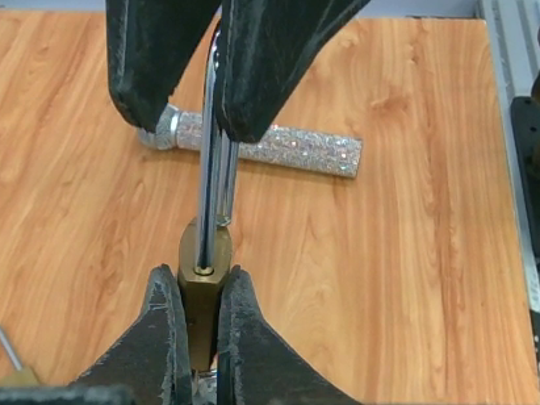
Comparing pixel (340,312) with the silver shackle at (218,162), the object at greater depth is pixel (340,312).
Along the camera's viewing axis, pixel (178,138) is 582 mm out.
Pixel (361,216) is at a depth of 552 mm.
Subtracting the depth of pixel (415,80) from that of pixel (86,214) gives -105 mm.
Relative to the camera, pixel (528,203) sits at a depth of 554 mm.
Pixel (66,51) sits 719 mm from the camera.
